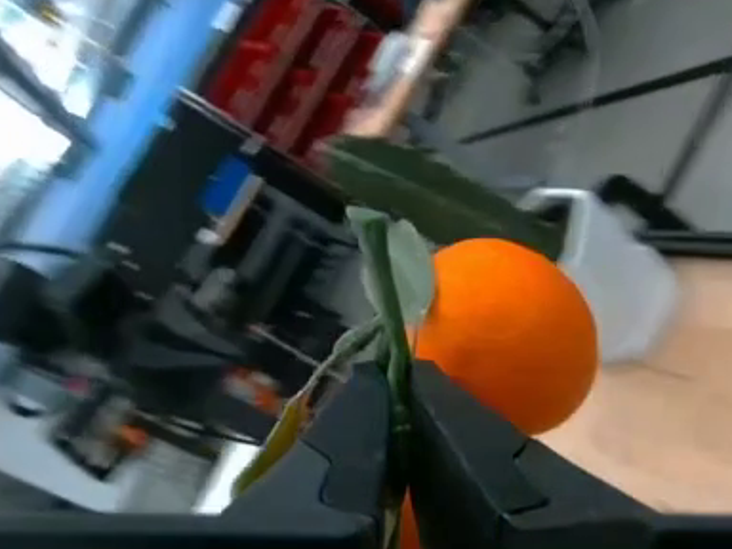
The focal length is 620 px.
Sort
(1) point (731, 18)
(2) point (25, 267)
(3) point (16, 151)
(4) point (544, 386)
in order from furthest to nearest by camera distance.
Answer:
(3) point (16, 151)
(1) point (731, 18)
(2) point (25, 267)
(4) point (544, 386)

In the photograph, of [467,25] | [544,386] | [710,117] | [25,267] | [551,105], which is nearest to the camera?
[544,386]

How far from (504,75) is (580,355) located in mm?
4021

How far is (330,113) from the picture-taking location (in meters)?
4.411

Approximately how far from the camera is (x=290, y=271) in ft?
14.172

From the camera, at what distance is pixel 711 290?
57.0cm

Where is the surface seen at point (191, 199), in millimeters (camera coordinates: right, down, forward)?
(-1279, -549, 4441)

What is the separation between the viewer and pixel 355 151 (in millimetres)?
532

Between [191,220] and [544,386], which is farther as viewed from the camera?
[191,220]

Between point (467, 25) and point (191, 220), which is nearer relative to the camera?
point (467, 25)

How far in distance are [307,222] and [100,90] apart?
183.2cm

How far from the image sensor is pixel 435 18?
8.898 feet

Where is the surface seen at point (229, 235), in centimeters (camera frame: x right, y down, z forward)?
(-95.1, -27.1, 423.7)

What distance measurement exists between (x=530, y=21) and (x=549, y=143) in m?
0.843

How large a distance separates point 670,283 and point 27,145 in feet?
15.380

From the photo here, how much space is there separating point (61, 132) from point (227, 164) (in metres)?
1.212

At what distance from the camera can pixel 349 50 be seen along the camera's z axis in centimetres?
437.2

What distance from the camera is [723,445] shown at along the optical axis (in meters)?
0.485

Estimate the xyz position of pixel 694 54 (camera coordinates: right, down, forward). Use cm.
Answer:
(119.0, -80.0, 230.2)

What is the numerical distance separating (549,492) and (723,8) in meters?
2.754

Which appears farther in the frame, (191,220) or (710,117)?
(191,220)

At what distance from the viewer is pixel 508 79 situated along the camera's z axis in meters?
3.757

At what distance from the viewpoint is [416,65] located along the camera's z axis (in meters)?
2.531
